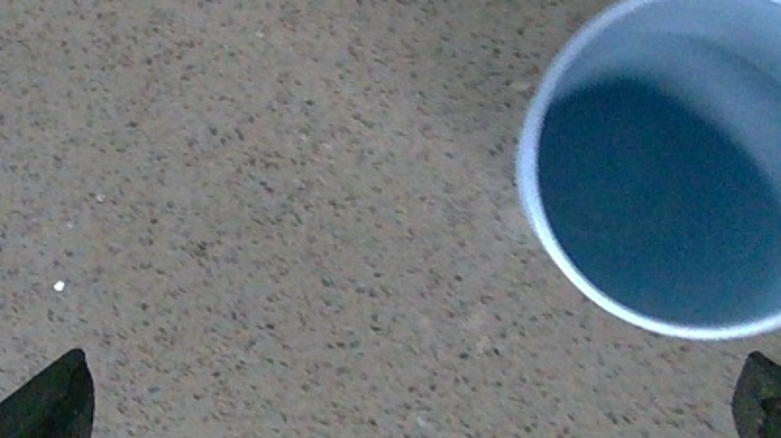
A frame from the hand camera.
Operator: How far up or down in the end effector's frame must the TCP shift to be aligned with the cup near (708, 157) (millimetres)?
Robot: 41 millimetres down
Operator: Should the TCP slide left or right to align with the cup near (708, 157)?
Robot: right
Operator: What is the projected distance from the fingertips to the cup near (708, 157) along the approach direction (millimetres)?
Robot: 151 millimetres
